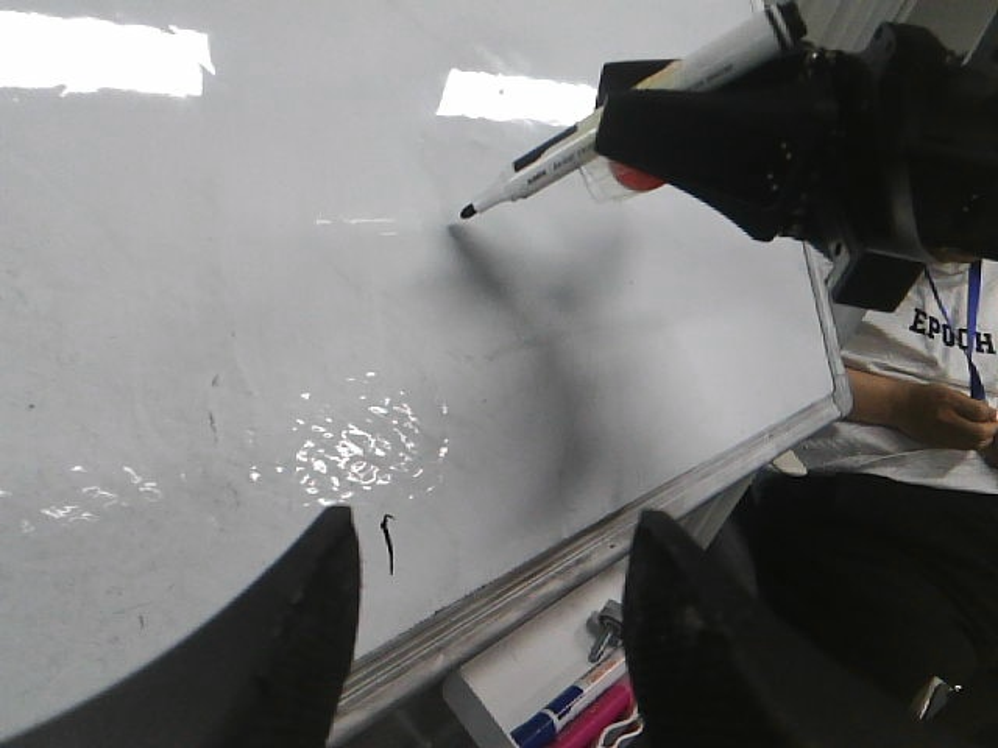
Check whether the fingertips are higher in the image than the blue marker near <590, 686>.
Yes.
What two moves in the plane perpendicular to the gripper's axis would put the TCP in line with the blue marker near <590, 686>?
Go 0.06 metres right and 0.30 metres down.
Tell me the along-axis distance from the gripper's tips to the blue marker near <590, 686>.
0.28 metres ahead.
